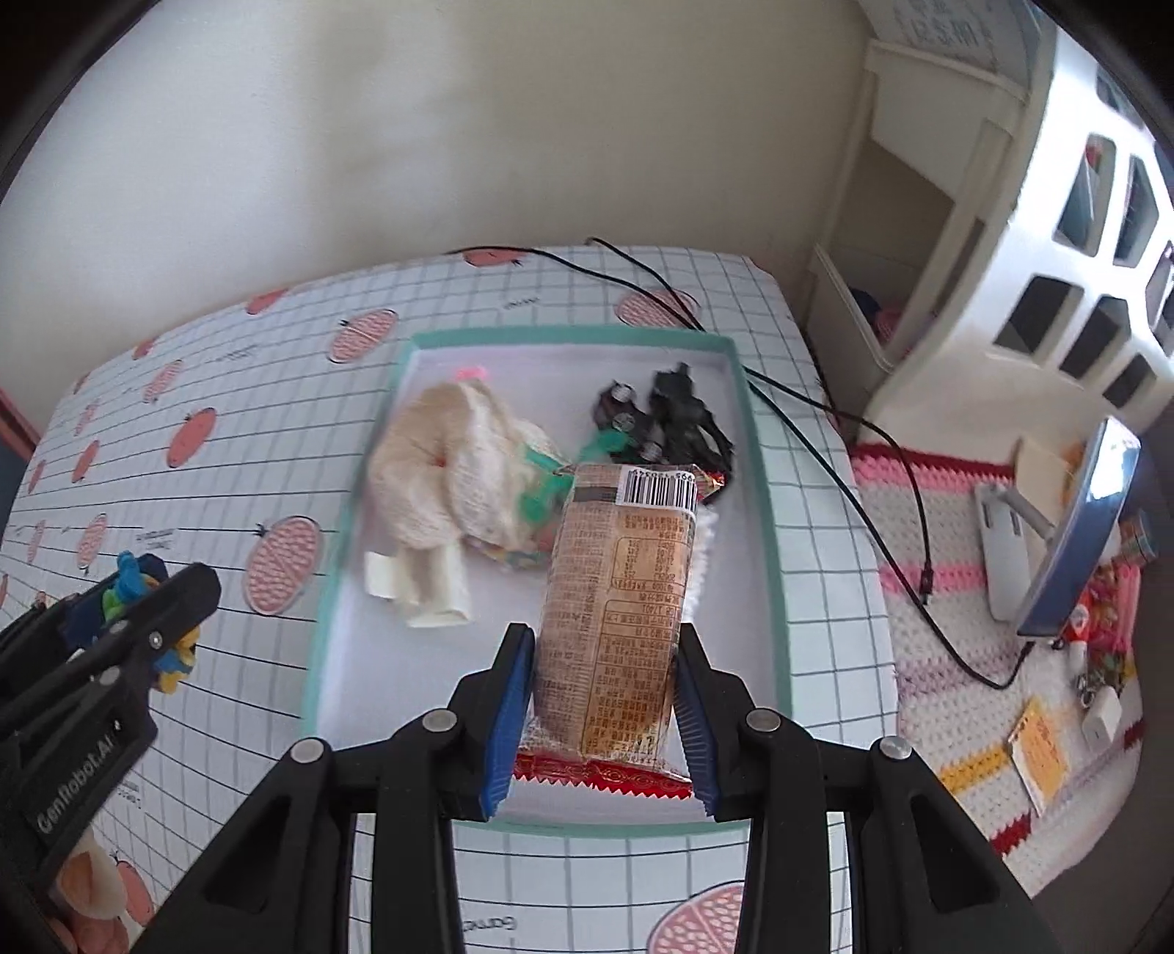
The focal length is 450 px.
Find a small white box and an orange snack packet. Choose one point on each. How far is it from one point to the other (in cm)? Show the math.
Small white box: pixel (434, 587), depth ≈ 20.1 cm
Orange snack packet: pixel (624, 595), depth ≈ 10.8 cm
Gap across the image ≈ 8.6 cm
Depth gap = 20.1 - 10.8 = 9.3 cm
Straight-line distance = √(gap across the image² + depth gap²) = √(8.6² + 9.3²) = 12.7 cm
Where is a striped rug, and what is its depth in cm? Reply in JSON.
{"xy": [976, 514], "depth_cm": 25.0}
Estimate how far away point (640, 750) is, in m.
0.097
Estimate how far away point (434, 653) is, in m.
0.210
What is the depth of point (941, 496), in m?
0.260
